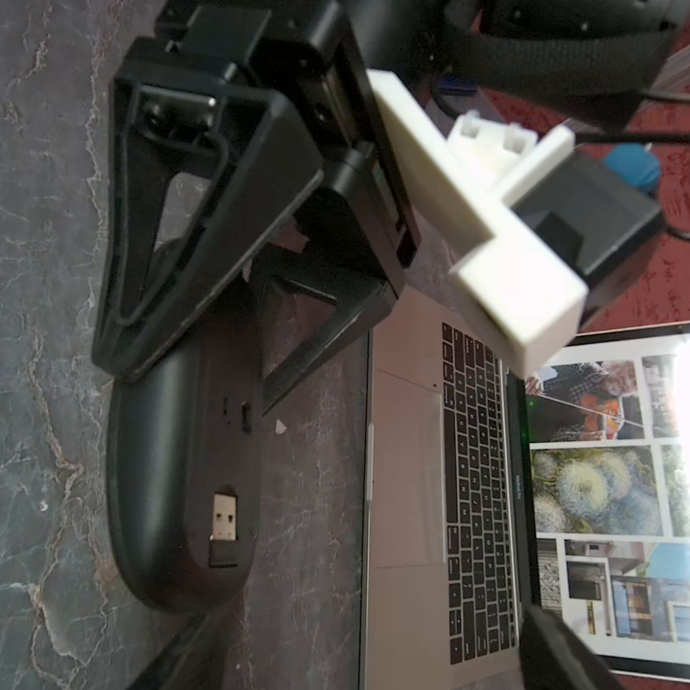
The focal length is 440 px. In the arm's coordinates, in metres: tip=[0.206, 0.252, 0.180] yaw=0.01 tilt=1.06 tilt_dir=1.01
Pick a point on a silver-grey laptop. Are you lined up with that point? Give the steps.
Silver-grey laptop: at (408, 478)
Where the gripper would land, going straight down: (121, 597)
Gap right in the image: about 0.199 m
Gap up in the image: about 0.078 m
Image right, in the arm's axes = (cos(yaw), sin(yaw)) = (cos(0.01), sin(0.01)) = (1.000, 0.010)
Image up, in the arm's axes = (-sin(yaw), cos(yaw)) = (-0.010, 1.000)
Move = gap right * image right + gap up * image up = 0.199 * (1.000, 0.010) + 0.078 * (-0.010, 1.000) = (0.198, 0.080) m
New position = tip + move = (0.206, 0.252) + (0.198, 0.080) = (0.404, 0.332) m
Distance to move = sqrt(0.198^2 + 0.080^2) = 0.214 m
Lined up (within 0.02 m)? 0.214 >= 0.02, so no
